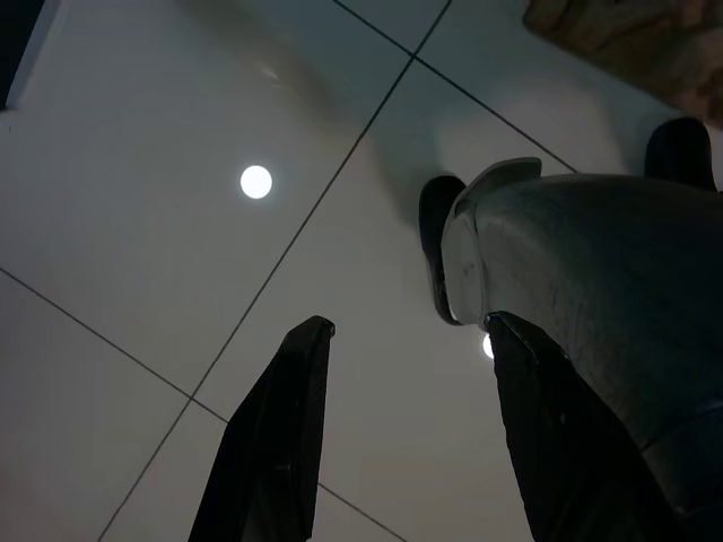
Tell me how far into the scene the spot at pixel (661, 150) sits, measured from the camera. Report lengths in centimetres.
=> 55.3cm.
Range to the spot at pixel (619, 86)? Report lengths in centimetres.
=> 54.9cm.
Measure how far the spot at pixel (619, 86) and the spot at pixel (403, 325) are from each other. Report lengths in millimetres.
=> 403mm.
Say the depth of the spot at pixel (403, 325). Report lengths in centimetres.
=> 62.9cm.
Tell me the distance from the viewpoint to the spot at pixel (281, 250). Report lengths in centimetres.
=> 62.4cm.
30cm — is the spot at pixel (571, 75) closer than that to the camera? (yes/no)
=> No.
